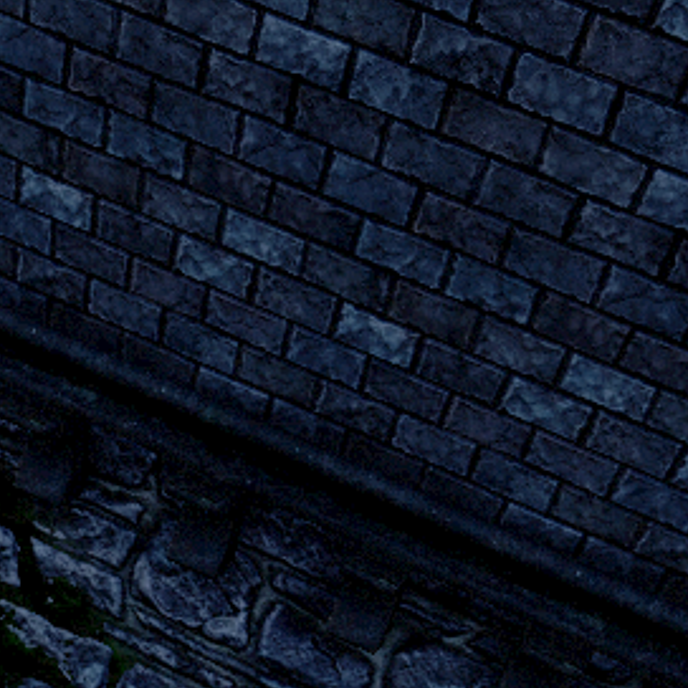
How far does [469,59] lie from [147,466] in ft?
9.86

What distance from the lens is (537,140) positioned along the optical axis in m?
2.85

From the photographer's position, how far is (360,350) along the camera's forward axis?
11.2 ft

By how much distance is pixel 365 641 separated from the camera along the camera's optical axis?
4.38 meters

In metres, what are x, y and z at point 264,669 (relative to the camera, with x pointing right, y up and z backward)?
(-0.47, -2.05, -5.05)

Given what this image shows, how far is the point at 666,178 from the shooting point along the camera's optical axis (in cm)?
271

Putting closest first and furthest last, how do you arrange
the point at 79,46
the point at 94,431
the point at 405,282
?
the point at 405,282 → the point at 79,46 → the point at 94,431

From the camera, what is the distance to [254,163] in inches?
131

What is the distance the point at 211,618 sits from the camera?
199 inches

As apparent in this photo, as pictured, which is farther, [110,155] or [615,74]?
[110,155]

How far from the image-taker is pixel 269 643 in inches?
195

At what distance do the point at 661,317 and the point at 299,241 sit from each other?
1.45m

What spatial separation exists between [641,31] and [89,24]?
2076mm

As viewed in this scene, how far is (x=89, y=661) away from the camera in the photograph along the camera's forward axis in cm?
565

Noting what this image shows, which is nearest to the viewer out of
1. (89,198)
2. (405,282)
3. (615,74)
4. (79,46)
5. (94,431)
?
(615,74)

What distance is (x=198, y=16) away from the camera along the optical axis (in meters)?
3.21

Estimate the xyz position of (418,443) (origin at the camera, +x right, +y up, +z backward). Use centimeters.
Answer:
(34, -44, -346)

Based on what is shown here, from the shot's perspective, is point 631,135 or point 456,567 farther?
point 456,567

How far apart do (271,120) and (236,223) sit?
450 millimetres

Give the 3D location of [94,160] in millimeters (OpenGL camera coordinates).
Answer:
(-986, 734, -3607)

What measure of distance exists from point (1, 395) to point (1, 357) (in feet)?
0.89

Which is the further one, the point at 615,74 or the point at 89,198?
the point at 89,198

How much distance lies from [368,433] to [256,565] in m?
1.63
